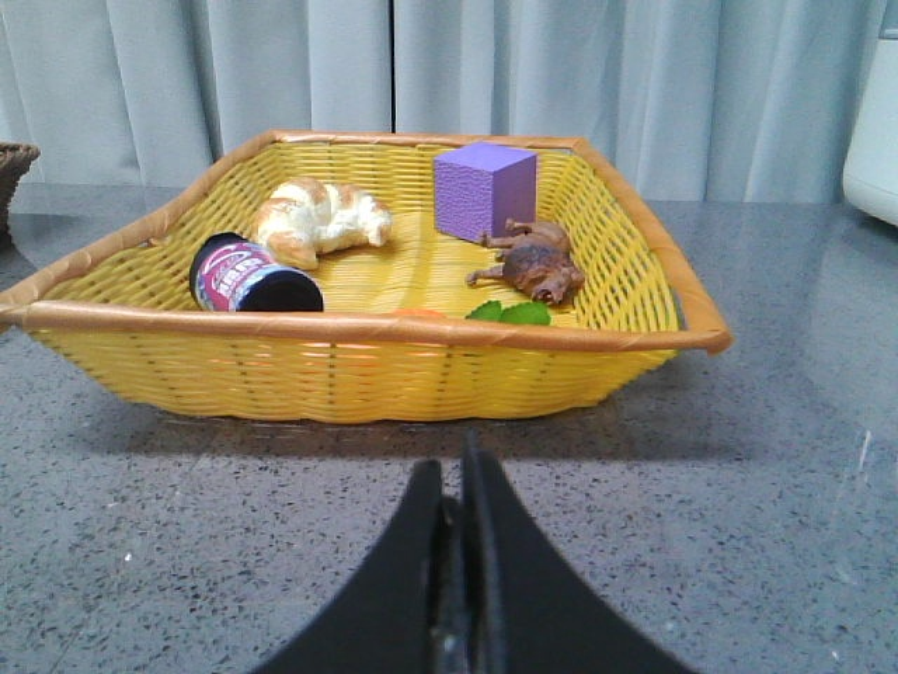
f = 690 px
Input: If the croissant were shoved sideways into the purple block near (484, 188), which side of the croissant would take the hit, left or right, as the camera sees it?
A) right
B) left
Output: A
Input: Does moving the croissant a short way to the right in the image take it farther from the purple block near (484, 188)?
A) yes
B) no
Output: B
